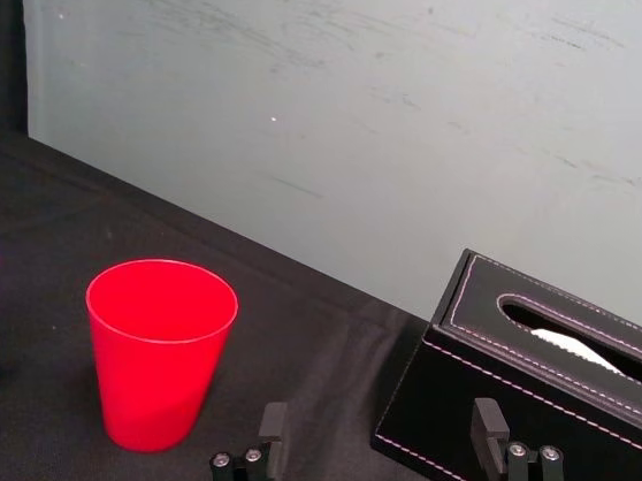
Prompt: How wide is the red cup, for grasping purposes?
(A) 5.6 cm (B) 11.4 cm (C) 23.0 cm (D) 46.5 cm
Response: (A) 5.6 cm

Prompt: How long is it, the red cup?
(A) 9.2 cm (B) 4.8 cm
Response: (A) 9.2 cm

